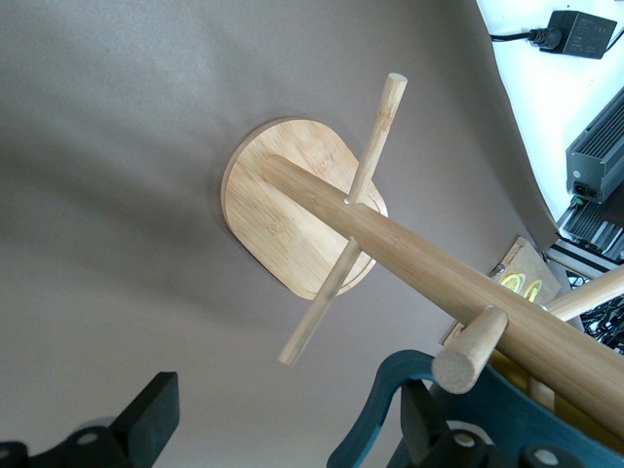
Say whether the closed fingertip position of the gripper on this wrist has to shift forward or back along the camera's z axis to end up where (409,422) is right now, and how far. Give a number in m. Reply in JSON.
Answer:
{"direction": "back", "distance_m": 0.029}

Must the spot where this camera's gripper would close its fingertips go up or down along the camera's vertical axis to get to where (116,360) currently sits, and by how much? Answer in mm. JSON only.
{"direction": "down", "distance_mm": 42}

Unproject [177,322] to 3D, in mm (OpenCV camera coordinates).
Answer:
(-124, 76, 340)

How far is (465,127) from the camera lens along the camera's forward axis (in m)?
0.439

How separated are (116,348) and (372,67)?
1.078 ft

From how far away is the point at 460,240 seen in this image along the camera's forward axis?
545 millimetres

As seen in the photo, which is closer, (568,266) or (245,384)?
(245,384)

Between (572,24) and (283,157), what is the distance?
15.54 inches

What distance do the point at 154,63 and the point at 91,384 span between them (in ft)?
0.868

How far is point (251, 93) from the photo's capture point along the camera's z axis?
0.285 metres

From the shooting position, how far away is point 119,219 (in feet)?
0.895

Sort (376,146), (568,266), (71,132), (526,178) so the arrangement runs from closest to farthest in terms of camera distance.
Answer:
(376,146), (71,132), (526,178), (568,266)

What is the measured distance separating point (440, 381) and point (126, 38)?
25.3cm

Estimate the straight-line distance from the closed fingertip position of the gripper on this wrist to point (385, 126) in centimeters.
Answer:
13.1

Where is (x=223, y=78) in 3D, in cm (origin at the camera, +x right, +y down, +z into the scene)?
(-6.5, -11.4, 26.9)

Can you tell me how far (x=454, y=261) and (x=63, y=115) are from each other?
0.786 ft

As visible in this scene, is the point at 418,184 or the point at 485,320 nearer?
the point at 485,320

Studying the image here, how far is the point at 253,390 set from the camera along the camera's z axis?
1.447ft

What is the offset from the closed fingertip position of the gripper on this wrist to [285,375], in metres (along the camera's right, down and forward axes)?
(-0.027, 0.106, 0.298)

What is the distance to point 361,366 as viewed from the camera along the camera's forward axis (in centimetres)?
55.1

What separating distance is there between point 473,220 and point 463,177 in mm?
87

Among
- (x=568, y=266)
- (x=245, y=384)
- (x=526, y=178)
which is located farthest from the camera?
(x=568, y=266)

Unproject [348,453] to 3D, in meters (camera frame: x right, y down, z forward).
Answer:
(0.013, 0.087, 0.152)

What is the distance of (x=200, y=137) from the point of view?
0.279 m

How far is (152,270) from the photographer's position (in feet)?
0.997

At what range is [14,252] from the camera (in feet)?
0.801
